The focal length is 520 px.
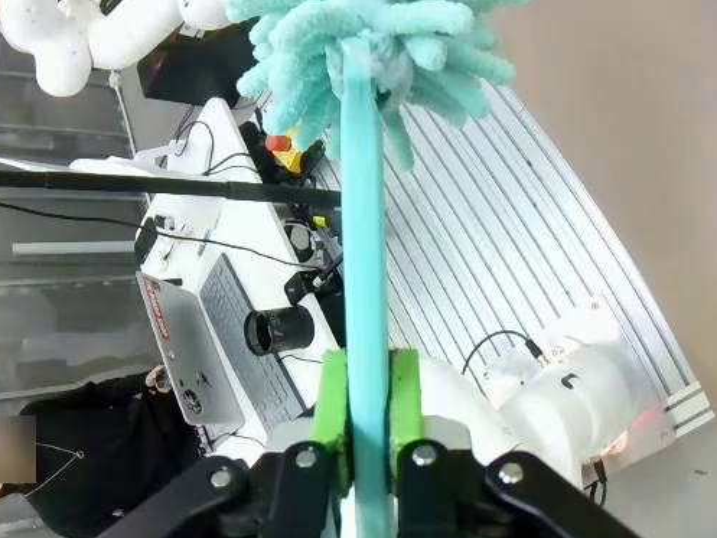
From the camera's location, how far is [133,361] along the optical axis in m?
2.882

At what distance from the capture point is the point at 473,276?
825 mm

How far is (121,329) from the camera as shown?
2911 millimetres

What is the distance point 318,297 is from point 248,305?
17.6 cm

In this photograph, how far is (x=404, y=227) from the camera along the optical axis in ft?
3.005

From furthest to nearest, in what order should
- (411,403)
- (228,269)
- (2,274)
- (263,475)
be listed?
(2,274) → (228,269) → (411,403) → (263,475)

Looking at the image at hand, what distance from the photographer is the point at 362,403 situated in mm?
123

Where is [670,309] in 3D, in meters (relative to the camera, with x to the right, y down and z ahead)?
(0.333, 0.044, 0.488)

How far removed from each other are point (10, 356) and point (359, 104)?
2.974 meters

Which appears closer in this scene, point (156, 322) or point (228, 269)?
point (156, 322)

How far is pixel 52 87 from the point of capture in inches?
30.93

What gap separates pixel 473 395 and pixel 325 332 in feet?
1.682

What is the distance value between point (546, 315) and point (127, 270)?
2.947 m

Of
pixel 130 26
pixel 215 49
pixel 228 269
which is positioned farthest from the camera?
pixel 215 49

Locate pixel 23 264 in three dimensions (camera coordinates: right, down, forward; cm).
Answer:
(-195.7, -1.9, 261.7)

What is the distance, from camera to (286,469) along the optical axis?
9.9cm

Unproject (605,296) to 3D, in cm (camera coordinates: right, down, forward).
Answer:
(34.3, 3.9, 67.0)

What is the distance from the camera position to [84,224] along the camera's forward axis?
301.7 centimetres

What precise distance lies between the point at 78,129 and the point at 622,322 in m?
3.698

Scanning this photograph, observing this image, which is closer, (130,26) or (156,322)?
(130,26)

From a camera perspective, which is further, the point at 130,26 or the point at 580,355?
the point at 130,26

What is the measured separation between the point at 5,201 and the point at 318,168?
8.682ft

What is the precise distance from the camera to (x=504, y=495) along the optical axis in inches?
3.47
